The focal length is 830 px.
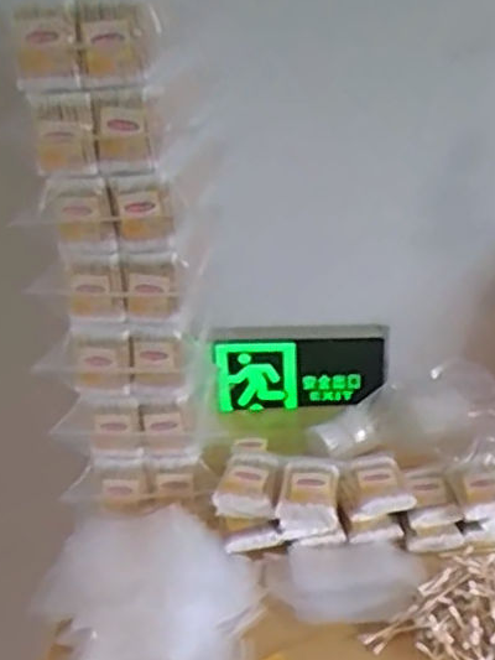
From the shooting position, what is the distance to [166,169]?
73.7 cm

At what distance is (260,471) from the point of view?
817 millimetres

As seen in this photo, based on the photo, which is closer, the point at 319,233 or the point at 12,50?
the point at 12,50

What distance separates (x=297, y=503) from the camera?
772mm

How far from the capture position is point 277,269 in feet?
3.233

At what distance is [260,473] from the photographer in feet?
2.676

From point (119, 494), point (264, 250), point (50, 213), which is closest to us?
point (50, 213)

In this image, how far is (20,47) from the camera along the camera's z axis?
2.224 ft

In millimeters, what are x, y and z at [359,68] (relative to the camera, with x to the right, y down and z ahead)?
(124, -287, 922)

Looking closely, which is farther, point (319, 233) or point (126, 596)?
point (319, 233)

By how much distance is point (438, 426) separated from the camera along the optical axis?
89.0cm

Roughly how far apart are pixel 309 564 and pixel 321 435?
185mm

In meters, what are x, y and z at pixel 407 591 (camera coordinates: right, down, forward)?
(0.144, 0.234, 0.730)

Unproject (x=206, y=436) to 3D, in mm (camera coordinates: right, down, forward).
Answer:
(-42, 108, 841)

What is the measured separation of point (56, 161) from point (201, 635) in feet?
1.389

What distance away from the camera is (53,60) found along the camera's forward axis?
679mm

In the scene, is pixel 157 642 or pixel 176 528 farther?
pixel 176 528

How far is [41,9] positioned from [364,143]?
0.405m

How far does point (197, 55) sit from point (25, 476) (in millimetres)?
608

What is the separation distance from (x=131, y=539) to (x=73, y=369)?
173 mm

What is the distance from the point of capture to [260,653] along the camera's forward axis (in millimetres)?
699

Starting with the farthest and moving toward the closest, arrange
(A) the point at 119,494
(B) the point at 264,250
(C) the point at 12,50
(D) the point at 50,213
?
(B) the point at 264,250
(A) the point at 119,494
(D) the point at 50,213
(C) the point at 12,50

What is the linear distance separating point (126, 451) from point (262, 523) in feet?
0.515
